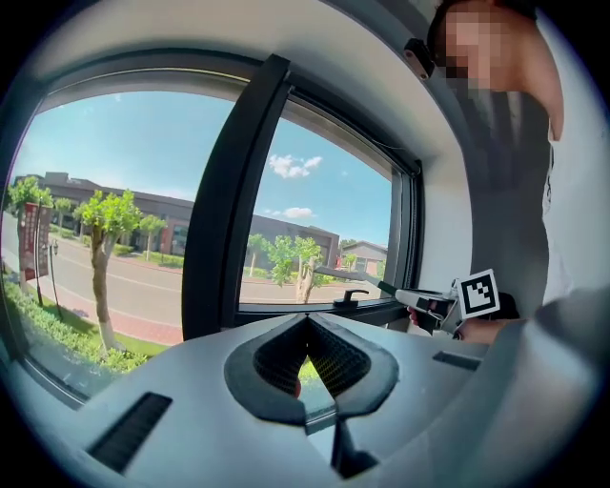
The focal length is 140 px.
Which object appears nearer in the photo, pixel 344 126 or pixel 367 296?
pixel 344 126

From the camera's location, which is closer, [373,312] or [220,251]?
[220,251]

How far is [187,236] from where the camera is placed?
0.787 ft

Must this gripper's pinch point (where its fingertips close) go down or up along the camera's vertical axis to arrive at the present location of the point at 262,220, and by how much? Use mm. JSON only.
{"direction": "up", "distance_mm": 119}

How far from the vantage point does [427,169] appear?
2.173 feet

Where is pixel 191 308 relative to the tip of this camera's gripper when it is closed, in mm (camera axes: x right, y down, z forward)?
(-247, 85, 133)

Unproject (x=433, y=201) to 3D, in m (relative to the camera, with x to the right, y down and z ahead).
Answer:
(0.717, -0.231, 0.634)

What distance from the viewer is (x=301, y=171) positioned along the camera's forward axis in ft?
1.52

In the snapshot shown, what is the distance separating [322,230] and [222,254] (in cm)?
34.4

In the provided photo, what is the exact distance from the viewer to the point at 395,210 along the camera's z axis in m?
0.73

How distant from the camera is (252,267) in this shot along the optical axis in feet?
1.32

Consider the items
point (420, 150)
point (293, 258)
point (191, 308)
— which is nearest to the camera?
point (191, 308)

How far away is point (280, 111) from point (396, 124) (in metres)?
0.58

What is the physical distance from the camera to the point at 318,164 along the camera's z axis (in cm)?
49.1

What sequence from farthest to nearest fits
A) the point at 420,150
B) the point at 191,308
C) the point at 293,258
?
the point at 420,150, the point at 293,258, the point at 191,308

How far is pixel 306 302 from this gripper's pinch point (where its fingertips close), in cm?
41.6

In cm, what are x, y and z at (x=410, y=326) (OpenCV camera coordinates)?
(58.4, 46.4, 62.9)

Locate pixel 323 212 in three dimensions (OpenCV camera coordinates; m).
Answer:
(0.068, -0.112, 0.515)

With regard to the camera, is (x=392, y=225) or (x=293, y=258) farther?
(x=392, y=225)

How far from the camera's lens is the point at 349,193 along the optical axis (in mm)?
564

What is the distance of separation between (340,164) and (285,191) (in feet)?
0.90

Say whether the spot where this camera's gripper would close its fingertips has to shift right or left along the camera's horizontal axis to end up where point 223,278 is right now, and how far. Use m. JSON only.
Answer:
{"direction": "left", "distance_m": 0.188}

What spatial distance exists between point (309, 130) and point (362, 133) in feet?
0.76

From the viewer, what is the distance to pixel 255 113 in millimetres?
284

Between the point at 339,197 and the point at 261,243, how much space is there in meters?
0.34

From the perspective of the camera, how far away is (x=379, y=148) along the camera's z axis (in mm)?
554

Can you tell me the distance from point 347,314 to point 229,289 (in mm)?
413
